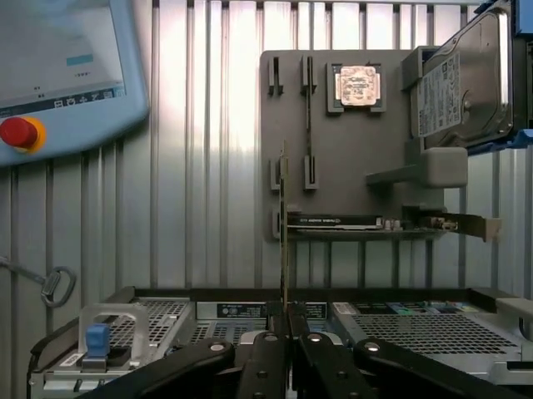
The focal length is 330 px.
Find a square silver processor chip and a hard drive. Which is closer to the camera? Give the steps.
Square silver processor chip: pixel (360, 81), depth ≈ 35.5 cm
Hard drive: pixel (461, 100), depth ≈ 27.2 cm
Depths: 27.2 < 35.5
Answer: hard drive
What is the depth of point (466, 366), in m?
0.220
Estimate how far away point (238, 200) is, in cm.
37.3
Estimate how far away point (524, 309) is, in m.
0.292
